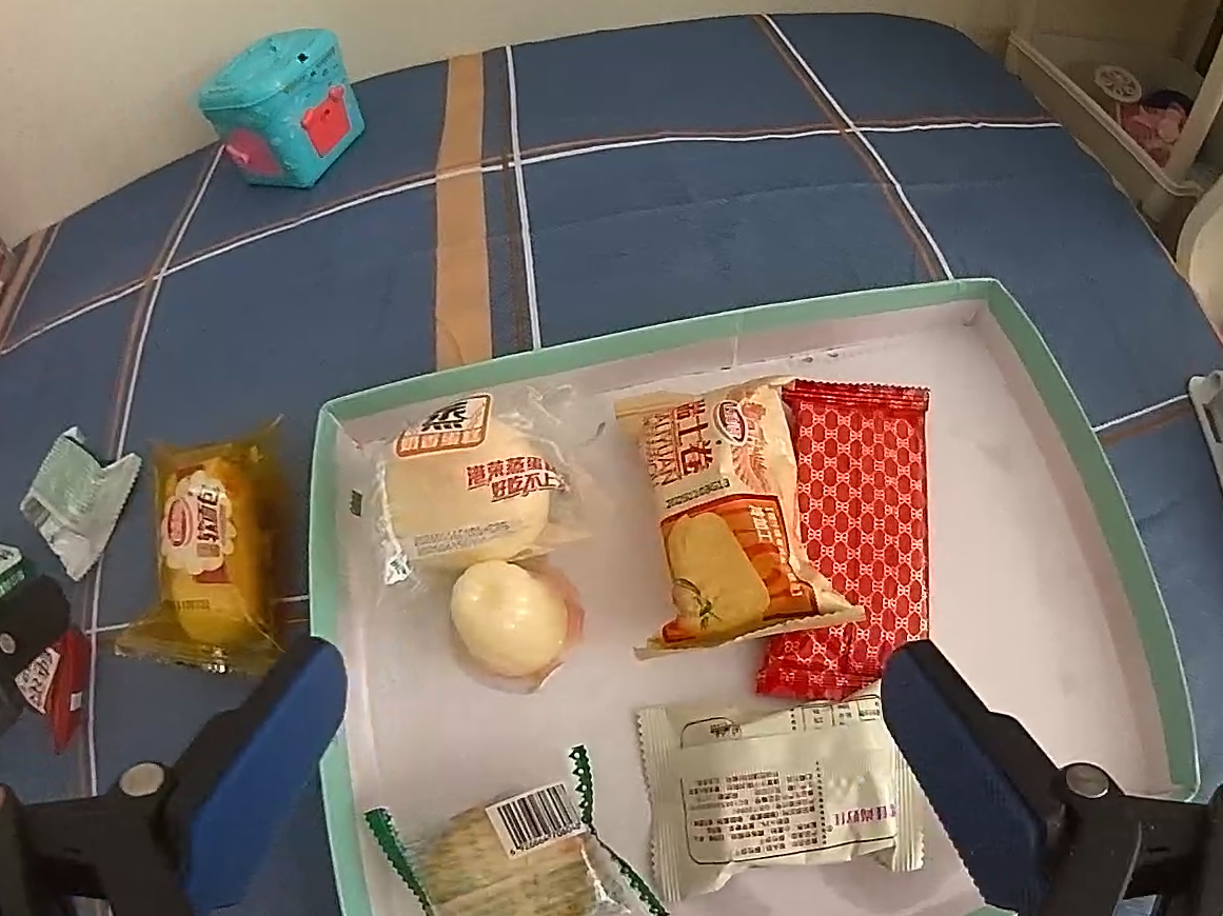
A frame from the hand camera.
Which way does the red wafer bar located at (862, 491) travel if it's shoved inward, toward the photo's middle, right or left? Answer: left
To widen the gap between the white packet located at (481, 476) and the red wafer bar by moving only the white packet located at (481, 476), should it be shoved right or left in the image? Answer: left
